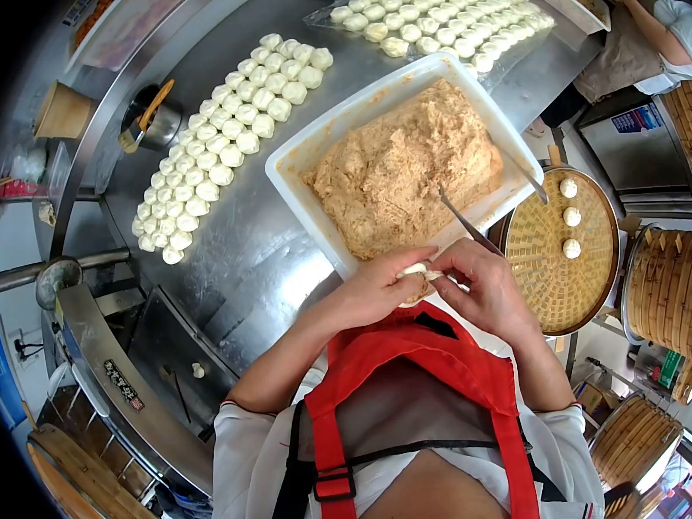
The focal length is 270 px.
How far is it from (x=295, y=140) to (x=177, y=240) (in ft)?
1.129

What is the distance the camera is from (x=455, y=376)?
226 mm

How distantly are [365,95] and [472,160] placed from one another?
0.190m

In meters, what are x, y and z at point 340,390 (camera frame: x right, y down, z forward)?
(-0.009, 0.132, 0.245)

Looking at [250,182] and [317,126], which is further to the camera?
[250,182]

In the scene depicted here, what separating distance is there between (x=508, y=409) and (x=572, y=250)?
0.603 meters

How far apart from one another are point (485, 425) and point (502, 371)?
0.077m

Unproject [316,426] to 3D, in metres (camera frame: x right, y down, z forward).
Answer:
(-0.032, 0.155, 0.213)

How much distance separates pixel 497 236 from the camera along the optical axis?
1.907 feet

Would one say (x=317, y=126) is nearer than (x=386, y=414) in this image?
No

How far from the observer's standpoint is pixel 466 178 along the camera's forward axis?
14.39 inches

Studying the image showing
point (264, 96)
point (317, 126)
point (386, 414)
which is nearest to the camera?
point (386, 414)

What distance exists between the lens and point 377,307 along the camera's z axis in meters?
0.255

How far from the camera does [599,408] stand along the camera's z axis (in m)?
0.845

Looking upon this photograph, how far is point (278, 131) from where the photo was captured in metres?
0.488

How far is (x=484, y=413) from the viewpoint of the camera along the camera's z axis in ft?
0.653

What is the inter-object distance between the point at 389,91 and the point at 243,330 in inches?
20.91

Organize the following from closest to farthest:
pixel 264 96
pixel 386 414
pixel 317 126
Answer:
pixel 386 414, pixel 317 126, pixel 264 96

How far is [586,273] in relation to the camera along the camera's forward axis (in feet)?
1.889

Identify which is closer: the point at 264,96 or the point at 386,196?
the point at 386,196

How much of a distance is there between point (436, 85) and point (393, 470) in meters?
0.502

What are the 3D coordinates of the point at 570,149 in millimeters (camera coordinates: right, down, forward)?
(1313, -684, 1056)

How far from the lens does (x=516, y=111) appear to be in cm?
40.8
